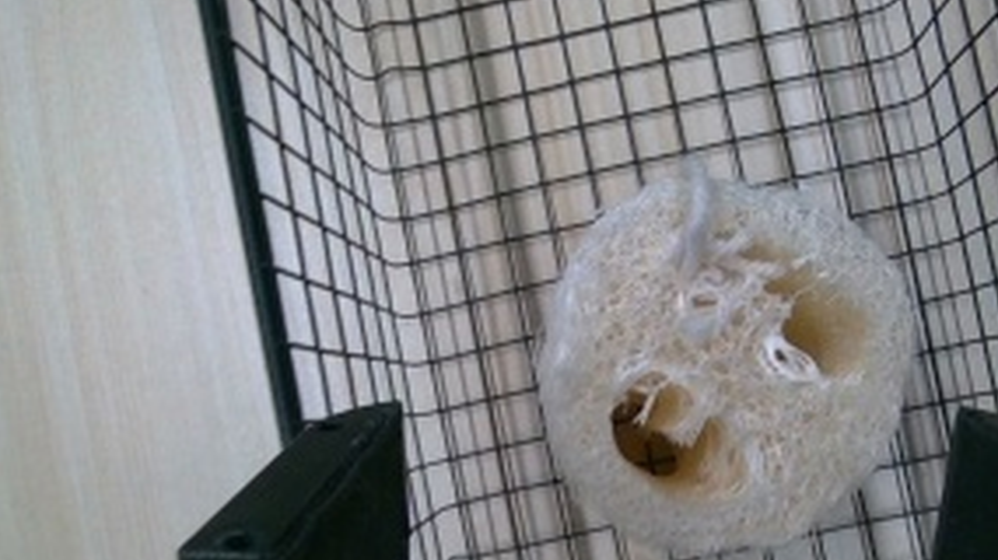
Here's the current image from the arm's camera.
What width must the gripper clear to close on the loofah?
[1] 0.9 inches
[2] 2.3 inches
[3] 1.4 inches
2
Report the depth value at the loofah.
[1] 1.9 inches
[2] 1.2 inches
[3] 3.0 inches
[4] 4.7 inches
4
